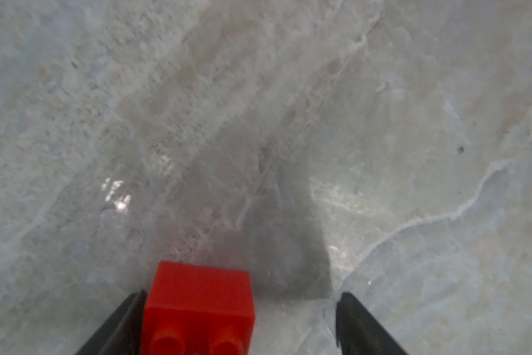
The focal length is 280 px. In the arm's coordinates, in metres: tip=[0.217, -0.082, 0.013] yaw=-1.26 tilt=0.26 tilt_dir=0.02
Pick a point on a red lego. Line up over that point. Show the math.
Red lego: at (197, 324)
Going straight down, the gripper lands at: (240, 309)
Error right in the picture ~ -0.013 m
Error up in the picture ~ 0.008 m (measured in the arm's xy plane; from this camera angle, the point appears below the landing spot)
Picture right, in the arm's axes = (cos(yaw), sin(yaw)) = (cos(-1.26), sin(-1.26)) = (0.306, -0.952)
Picture up, in the arm's axes = (-sin(yaw), cos(yaw)) = (0.952, 0.306)
Move = error right * picture right + error up * picture up = -0.013 * (0.306, -0.952) + 0.008 * (0.952, 0.306) = (0.004, 0.015) m
New position = tip + move = (0.217, -0.082) + (0.004, 0.015) = (0.221, -0.067) m
Length of the move = sqrt(0.004**2 + 0.015**2) = 0.016 m
Lined up before the move (within 0.02 m)? 0.016 < 0.02, so yes
